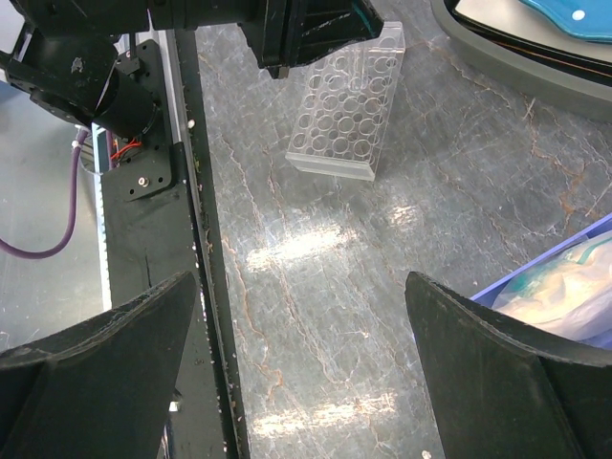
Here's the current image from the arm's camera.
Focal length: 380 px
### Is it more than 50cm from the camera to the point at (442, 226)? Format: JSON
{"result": false}

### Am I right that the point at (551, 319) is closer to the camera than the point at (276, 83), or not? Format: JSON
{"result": true}

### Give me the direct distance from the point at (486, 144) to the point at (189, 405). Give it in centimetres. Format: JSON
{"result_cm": 35.5}

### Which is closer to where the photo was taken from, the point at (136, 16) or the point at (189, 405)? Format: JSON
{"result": "point at (136, 16)"}

